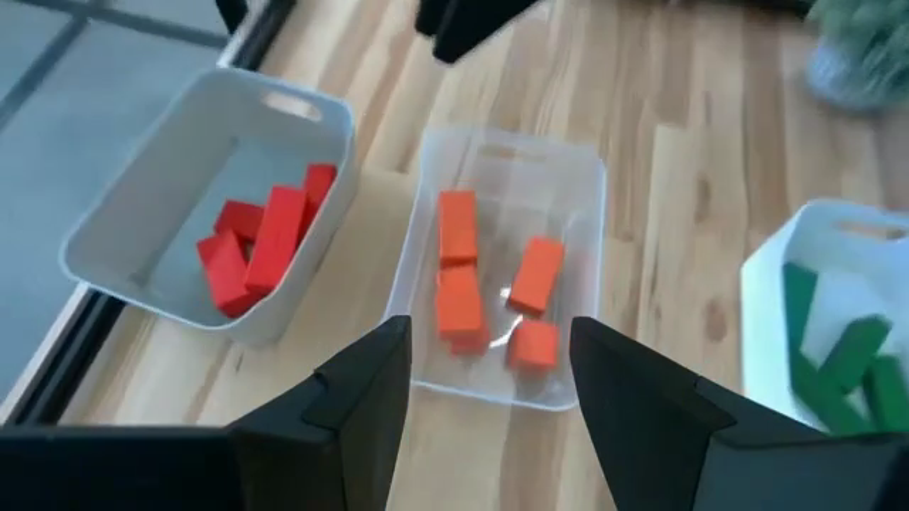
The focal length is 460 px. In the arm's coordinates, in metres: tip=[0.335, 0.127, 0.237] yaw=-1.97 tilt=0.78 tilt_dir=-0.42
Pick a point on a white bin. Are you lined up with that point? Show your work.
White bin: pixel (229, 146)
Where the gripper would land if lowered straight down: (467, 430)
Gap right in the image ≈ -0.216 m
Gap up in the image ≈ 0.239 m
Image right, in the arm's axes = (cos(yaw), sin(yaw)) = (cos(-1.97), sin(-1.97)) = (-0.389, -0.921)
Image up, in the arm's axes = (-sin(yaw), cos(yaw)) = (0.921, -0.389)
Move = gap right × image right + gap up × image up = -0.216 × (-0.389, -0.921) + 0.239 × (0.921, -0.389) = (0.304, 0.106) m
New position = tip + move = (0.335, 0.127) + (0.304, 0.106) = (0.639, 0.233) m
Distance to move = √(0.304² + 0.106²) = 0.322 m
Lined up (within 0.02 m)? 0.322 ≥ 0.02, so no
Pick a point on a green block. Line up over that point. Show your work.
Green block: pixel (847, 362)
Where the gripper would land if lowered straight down: (467, 430)
Gap right in the image ≈ 0.290 m
Gap up in the image ≈ 0.046 m
Image right, in the arm's axes = (cos(yaw), sin(yaw)) = (cos(-1.97), sin(-1.97)) = (-0.389, -0.921)
Image up, in the arm's axes = (-sin(yaw), cos(yaw)) = (0.921, -0.389)
Move = gap right × image right + gap up × image up = 0.290 × (-0.389, -0.921) + 0.046 × (0.921, -0.389) = (-0.070, -0.285) m
New position = tip + move = (0.335, 0.127) + (-0.070, -0.285) = (0.265, -0.158) m
Distance to move = √((-0.070)² + (-0.285)²) = 0.293 m
Lined up already (within 0.02 m)? 0.293 ≥ 0.02, so no
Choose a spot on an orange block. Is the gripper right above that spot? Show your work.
Orange block: pixel (544, 253)
Where the gripper would land if lowered straight down: (467, 430)
Gap right in the image ≈ 0.063 m
Gap up in the image ≈ 0.135 m
Image right, in the arm's axes = (cos(yaw), sin(yaw)) = (cos(-1.97), sin(-1.97)) = (-0.389, -0.921)
Image up, in the arm's axes = (-sin(yaw), cos(yaw)) = (0.921, -0.389)
Move = gap right × image right + gap up × image up = 0.063 × (-0.389, -0.921) + 0.135 × (0.921, -0.389) = (0.100, -0.111) m
New position = tip + move = (0.335, 0.127) + (0.100, -0.111) = (0.435, 0.016) m
Distance to move = √(0.100² + (-0.111)²) = 0.149 m
Lined up (within 0.02 m)? 0.149 ≥ 0.02, so no
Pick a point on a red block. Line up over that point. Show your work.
Red block: pixel (286, 207)
Where the gripper would land if lowered straight down: (467, 430)
Gap right in the image ≈ -0.145 m
Gap up in the image ≈ 0.163 m
Image right, in the arm's axes = (cos(yaw), sin(yaw)) = (cos(-1.97), sin(-1.97)) = (-0.389, -0.921)
Image up, in the arm's axes = (-sin(yaw), cos(yaw)) = (0.921, -0.389)
Move = gap right × image right + gap up × image up = -0.145 × (-0.389, -0.921) + 0.163 × (0.921, -0.389) = (0.207, 0.070) m
New position = tip + move = (0.335, 0.127) + (0.207, 0.070) = (0.542, 0.197) m
Distance to move = √(0.207² + 0.070²) = 0.219 m
Lined up already (within 0.02 m)? 0.219 ≥ 0.02, so no
